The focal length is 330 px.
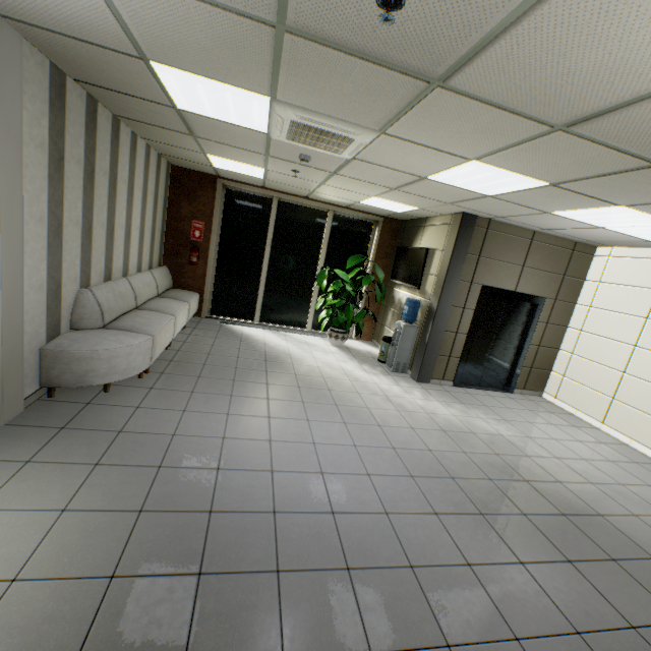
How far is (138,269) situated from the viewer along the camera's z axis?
6039 millimetres

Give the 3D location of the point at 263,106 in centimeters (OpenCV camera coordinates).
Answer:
(-56, -201, 298)

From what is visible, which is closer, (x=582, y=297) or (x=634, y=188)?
(x=634, y=188)

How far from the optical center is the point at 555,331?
686 centimetres

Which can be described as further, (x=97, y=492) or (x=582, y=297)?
(x=582, y=297)

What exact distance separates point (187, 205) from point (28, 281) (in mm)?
4790

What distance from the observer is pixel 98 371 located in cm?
369

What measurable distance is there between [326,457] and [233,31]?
11.8ft

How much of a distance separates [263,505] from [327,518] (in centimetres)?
54

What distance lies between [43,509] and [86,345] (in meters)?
1.82

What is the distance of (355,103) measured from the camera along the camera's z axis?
256 cm

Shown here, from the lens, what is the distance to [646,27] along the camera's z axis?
4.50 ft

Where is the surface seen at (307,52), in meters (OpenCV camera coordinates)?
(-0.11, -1.70, 2.03)

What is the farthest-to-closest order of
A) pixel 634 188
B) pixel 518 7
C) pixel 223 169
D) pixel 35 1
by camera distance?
pixel 223 169 → pixel 634 188 → pixel 35 1 → pixel 518 7

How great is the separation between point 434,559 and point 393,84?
11.4ft

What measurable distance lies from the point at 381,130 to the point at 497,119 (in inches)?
40.5

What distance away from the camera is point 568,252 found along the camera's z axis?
643 centimetres

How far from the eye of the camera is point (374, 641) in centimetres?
190

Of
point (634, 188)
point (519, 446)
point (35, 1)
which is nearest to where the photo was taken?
point (35, 1)

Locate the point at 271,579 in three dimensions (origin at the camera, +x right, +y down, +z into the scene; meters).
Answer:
(-0.36, 1.66, 2.13)

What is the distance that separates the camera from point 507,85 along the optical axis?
1.96 meters

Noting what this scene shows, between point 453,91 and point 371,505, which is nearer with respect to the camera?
point 453,91

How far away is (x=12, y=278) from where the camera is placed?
9.37ft
